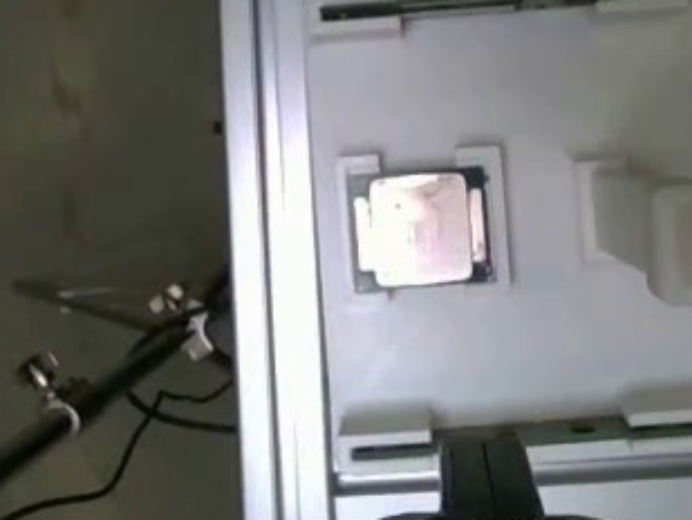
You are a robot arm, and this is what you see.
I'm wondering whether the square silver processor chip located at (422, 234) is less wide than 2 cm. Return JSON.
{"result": false}
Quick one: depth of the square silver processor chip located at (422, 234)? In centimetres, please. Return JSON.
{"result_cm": 33.3}
